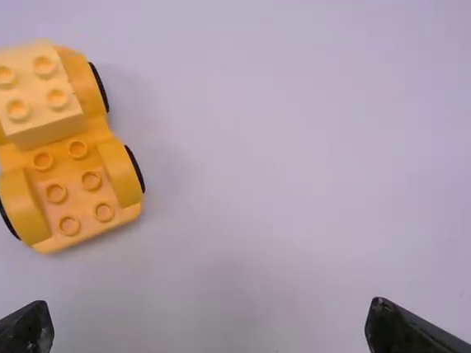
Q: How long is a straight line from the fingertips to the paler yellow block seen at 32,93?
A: 4.6in, roughly.
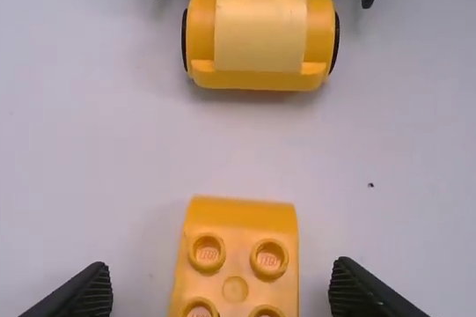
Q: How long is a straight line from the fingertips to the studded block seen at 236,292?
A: 0.5in, roughly.
